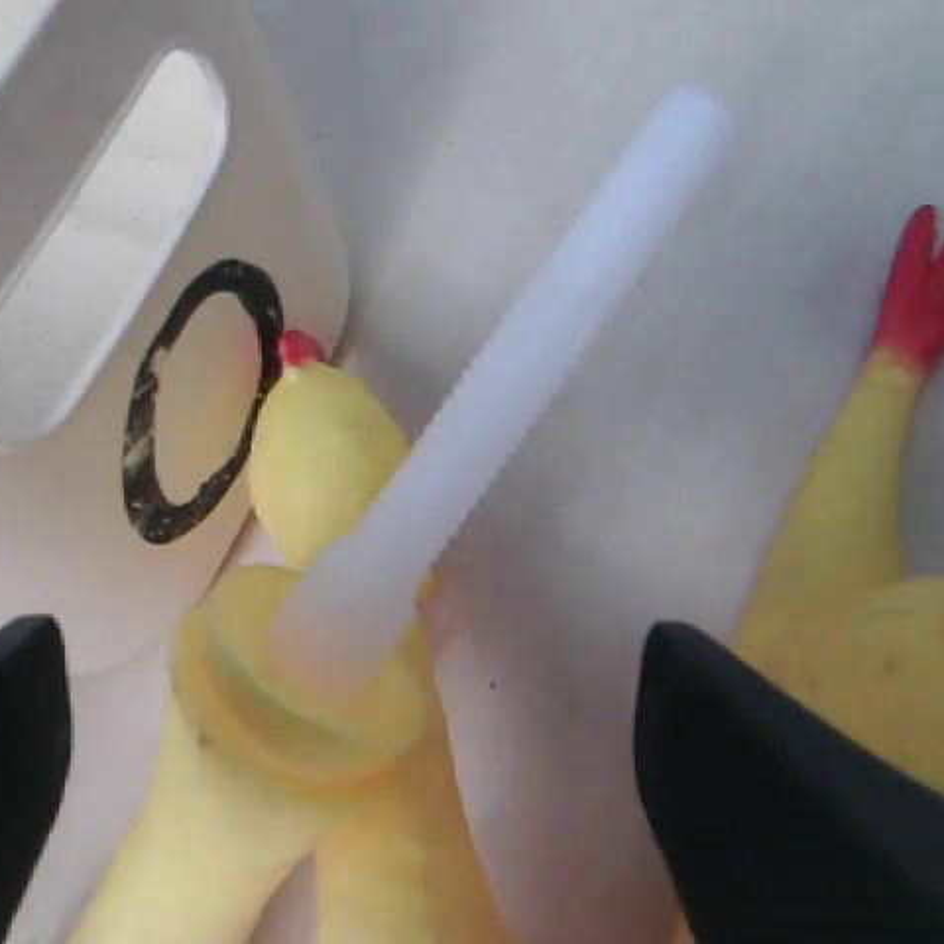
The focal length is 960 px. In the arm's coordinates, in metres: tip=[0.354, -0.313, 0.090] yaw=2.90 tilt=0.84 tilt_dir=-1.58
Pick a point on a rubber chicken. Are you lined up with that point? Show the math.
Rubber chicken: at (402, 880)
Spot straight below the gripper: (391, 711)
Offset right in the image ~ -0.003 m
Offset up in the image ~ -0.021 m
Image right, in the arm's axes = (cos(yaw), sin(yaw)) = (cos(2.90), sin(2.90)) = (-0.971, 0.239)
Image up, in the arm's axes = (-sin(yaw), cos(yaw)) = (-0.239, -0.971)
Move = offset right * image right + offset up * image up = -0.003 * (-0.971, 0.239) + (-0.021) * (-0.239, -0.971) = (0.008, 0.020) m
New position = tip + move = (0.354, -0.313) + (0.008, 0.020) = (0.362, -0.293) m
Distance to move = sqrt(0.008**2 + 0.020**2) = 0.022 m
Lined up (within 0.02 m)? 0.022 >= 0.02, so no
